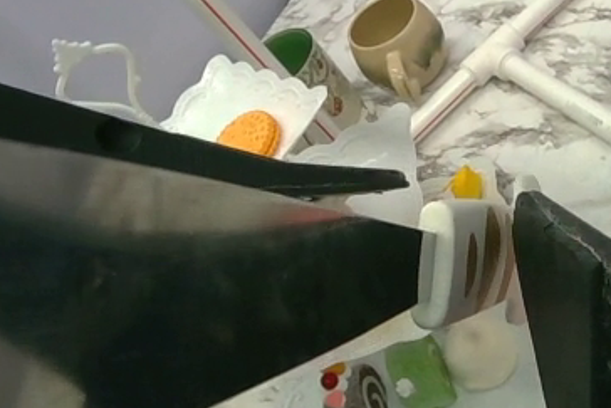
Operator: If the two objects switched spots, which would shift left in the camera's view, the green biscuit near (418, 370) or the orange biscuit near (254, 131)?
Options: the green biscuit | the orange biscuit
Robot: the green biscuit
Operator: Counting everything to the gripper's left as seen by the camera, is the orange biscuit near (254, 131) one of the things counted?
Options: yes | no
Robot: yes
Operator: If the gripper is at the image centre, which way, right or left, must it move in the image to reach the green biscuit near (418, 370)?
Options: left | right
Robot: right
